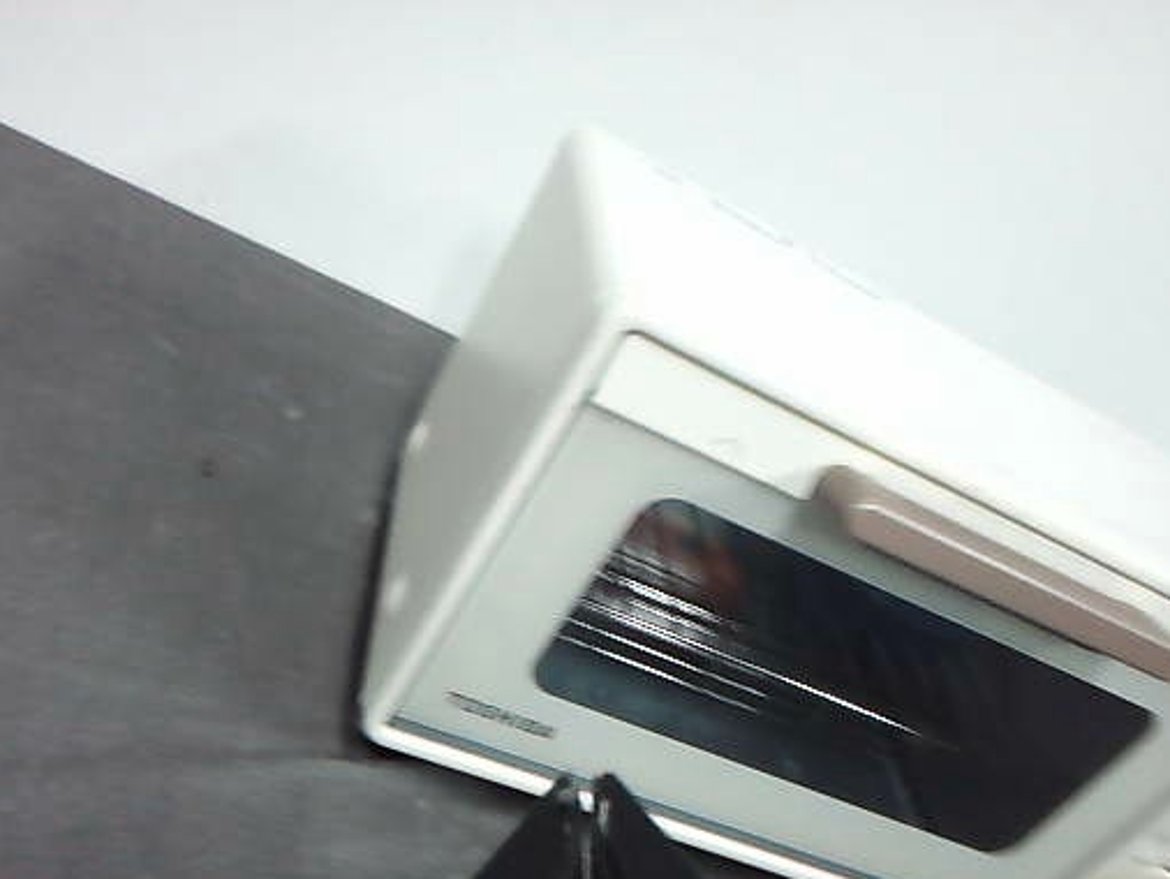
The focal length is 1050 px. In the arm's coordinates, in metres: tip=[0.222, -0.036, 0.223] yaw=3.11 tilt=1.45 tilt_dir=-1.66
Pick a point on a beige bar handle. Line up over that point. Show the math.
Beige bar handle: at (882, 519)
Where the gripper would land: below the image
Gap right in the image ≈ 0.090 m
Gap up in the image ≈ 0.166 m
Image right, in the arm's axes = (cos(yaw), sin(yaw)) = (cos(3.11), sin(3.11)) = (-1.000, 0.032)
Image up, in the arm's axes = (-sin(yaw), cos(yaw)) = (-0.032, -1.000)
Move = gap right × image right + gap up × image up = 0.090 × (-1.000, 0.032) + 0.166 × (-0.032, -1.000) = (-0.095, -0.163) m
Target = tip + move = (0.222, -0.036) + (-0.095, -0.163) = (0.127, -0.199) m
Length of the move = √((-0.095)² + (-0.163)²) = 0.189 m
Lined up before moving (within 0.02 m)? 0.189 ≥ 0.02, so no
